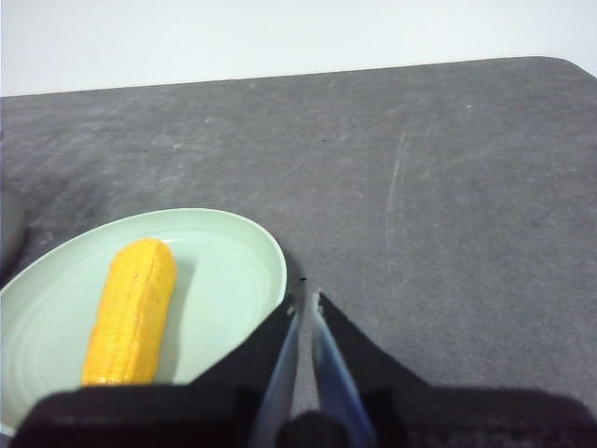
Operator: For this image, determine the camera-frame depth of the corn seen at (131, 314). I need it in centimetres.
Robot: 24.7 centimetres.
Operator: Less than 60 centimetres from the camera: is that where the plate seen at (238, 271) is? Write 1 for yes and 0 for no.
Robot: 1
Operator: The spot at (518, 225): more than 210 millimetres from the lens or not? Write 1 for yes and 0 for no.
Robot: 1
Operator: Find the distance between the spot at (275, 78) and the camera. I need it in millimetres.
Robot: 760 millimetres.
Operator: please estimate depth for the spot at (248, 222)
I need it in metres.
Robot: 0.337 metres.
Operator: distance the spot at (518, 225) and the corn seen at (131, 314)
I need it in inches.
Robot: 11.6 inches.
